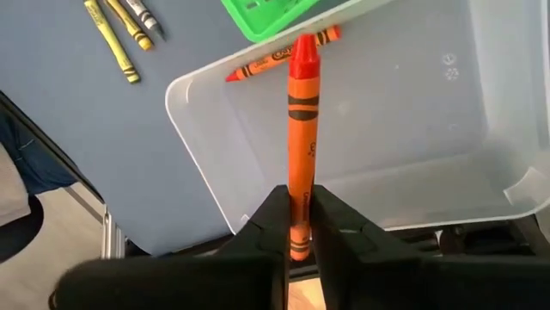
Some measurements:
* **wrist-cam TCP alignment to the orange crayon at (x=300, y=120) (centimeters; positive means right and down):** 0, -4
